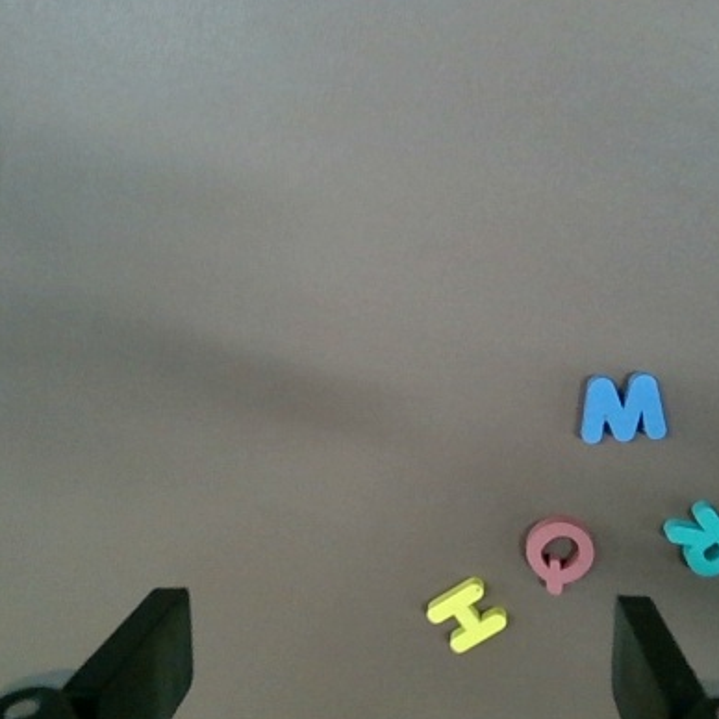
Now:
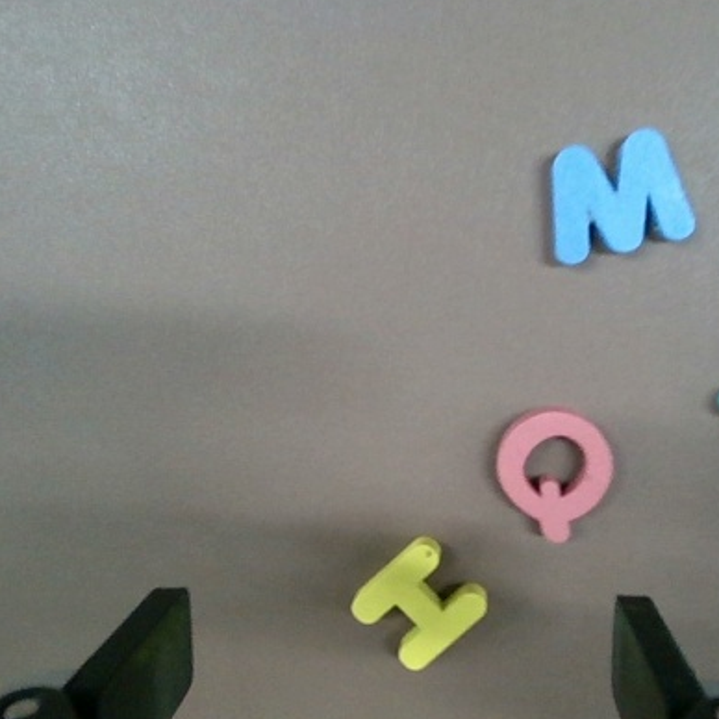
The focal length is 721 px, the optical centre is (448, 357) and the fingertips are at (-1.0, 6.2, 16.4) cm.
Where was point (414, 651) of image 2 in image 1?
[459, 642]
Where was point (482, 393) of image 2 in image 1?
[523, 504]
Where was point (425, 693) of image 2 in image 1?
[464, 669]
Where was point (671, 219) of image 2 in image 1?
[652, 427]
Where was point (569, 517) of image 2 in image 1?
[563, 582]
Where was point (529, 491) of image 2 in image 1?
[542, 563]
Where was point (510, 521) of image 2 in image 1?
[528, 578]
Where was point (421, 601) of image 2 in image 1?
[468, 614]
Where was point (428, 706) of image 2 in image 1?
[463, 674]
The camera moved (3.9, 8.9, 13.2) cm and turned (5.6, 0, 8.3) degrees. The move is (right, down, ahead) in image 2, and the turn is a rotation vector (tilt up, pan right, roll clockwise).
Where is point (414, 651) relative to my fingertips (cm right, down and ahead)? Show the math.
In image 1: (459, 642)
Lens distortion: small
With the camera's turn undone = (459, 642) rotated by (-5.6, 0, -8.3) degrees = (508, 722)
Parallax in x = 508 - 414 = 94 px
Pixels from centre = 508 - 448 = 60 px
Depth = (focal length * move right - pixels from centre * move ahead) / parallax = (721 * 3.9 - 60 * 13.2) / 94 = (2811.9 - 792) / 94 = 2019.9 / 94 = 21.5 cm
Right of the camera = (x - centre x) * depth / focal length = (414 - 448) * 21.5 / 721 = -1.0 cm
Down from the camera = (y - centre y) * depth / focal length = (651 - 357) * 21.5 / 721 = 8.8 cm
From the fingertips = (right, down, depth) - fingertips = (-1.0, 8.8, 21.5) - (-1.0, 6.2, 16.4) = (0.0, 2.6, 5.1) cm
Between the fingers? no
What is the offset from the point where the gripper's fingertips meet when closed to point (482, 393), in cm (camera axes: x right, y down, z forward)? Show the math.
In image 1: (523, 504)
Lens distortion: small
With the camera's turn undone = (523, 504) rotated by (-5.6, 0, -8.3) degrees = (551, 566)
Parallax in y = 566 - 393 = 173 px
Pixels from centre = 566 - 357 = 209 px
Depth = (focal length * move down - pixels from centre * move ahead) / parallax = (721 * 8.9 - 209 * 13.2) / 173 = (6416.9 - 2758.8) / 173 = 3658.1 / 173 = 21.1 cm
Right of the camera = (x - centre x) * depth / focal length = (482 - 448) * 21.1 / 721 = 1.0 cm
Down from the camera = (y - centre y) * depth / focal length = (393 - 357) * 21.1 / 721 = 1.1 cm
From the fingertips = (right, down, depth) - fingertips = (1.0, 1.1, 21.1) - (-1.0, 6.2, 16.4) = (2.0, -5.1, 4.7) cm
Between the fingers? no
